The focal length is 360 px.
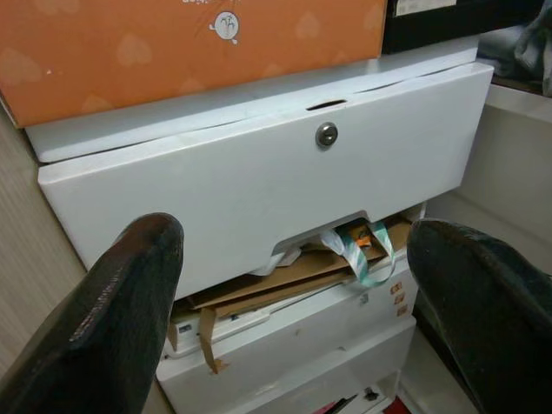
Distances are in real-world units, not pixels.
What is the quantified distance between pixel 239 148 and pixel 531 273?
21.9 cm

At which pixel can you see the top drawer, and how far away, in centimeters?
[258,180], 28.9 centimeters

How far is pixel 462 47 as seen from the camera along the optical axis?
33.6 cm

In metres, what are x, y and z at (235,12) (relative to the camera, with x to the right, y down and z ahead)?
(-0.026, -0.124, 0.226)

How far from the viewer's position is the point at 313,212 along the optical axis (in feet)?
1.106

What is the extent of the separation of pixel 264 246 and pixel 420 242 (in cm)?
24.4

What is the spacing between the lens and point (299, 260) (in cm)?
43.4

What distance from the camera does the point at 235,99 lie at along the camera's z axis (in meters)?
0.267

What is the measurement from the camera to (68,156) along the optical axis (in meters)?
0.236

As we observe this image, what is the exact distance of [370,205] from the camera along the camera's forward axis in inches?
14.49

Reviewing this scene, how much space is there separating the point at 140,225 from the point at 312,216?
26.3 centimetres

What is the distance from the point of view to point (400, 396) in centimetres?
76.8

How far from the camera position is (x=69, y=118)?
22.4cm

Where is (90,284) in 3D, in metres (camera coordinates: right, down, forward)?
(-0.033, 0.014, 0.064)

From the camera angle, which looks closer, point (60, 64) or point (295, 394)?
point (60, 64)

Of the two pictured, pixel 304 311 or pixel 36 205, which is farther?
pixel 304 311

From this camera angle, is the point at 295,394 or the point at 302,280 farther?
the point at 295,394

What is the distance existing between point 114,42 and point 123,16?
0.050 ft
